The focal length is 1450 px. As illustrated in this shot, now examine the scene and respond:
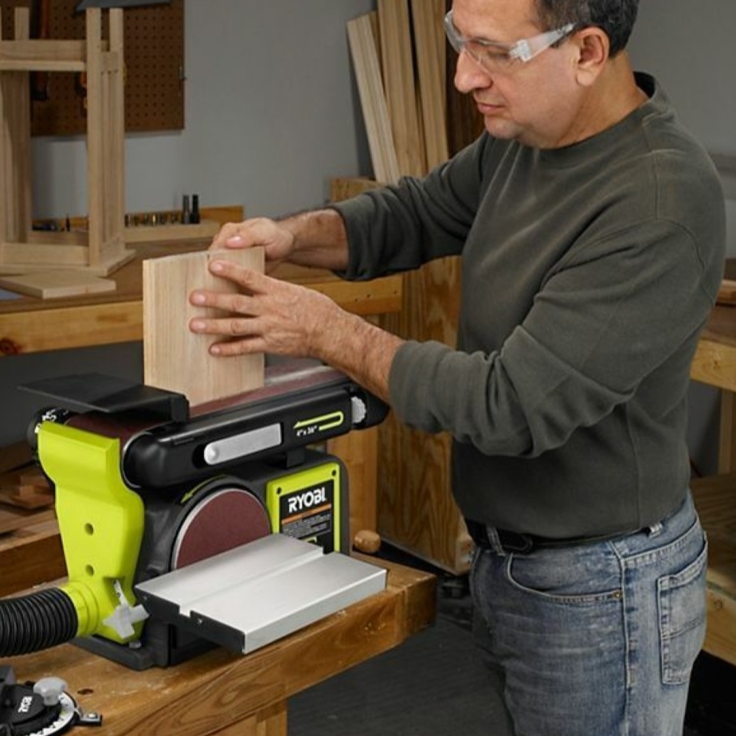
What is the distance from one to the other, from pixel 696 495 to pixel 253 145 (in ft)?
5.41

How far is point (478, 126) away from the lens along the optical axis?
13.8 ft

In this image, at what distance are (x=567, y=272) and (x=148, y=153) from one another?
2509mm

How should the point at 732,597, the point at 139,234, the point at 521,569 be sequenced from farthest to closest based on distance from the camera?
the point at 139,234 → the point at 732,597 → the point at 521,569

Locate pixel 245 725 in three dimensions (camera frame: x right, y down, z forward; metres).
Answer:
(-0.14, 0.40, 1.63)

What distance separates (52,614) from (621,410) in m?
0.75

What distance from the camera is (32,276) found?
320 cm

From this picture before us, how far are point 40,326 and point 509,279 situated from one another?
145 centimetres

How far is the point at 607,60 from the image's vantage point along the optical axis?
1753mm

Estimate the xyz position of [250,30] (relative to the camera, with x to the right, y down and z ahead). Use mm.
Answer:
(-340, -975, 4163)

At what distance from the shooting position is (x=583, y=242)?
1728 millimetres

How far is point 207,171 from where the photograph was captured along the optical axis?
4.14 metres

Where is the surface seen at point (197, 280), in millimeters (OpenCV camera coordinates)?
(-194, -100, 1647)

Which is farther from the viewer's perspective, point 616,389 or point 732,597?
point 732,597

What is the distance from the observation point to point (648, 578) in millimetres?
1905

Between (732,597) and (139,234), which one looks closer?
(732,597)

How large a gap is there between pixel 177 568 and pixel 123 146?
2030mm

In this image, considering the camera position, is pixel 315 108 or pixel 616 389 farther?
pixel 315 108

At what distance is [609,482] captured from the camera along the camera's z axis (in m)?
1.86

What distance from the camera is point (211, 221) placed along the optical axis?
160 inches

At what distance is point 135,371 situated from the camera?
412 centimetres

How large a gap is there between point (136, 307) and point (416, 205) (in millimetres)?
1099

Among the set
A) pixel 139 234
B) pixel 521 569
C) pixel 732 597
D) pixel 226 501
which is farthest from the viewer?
pixel 139 234
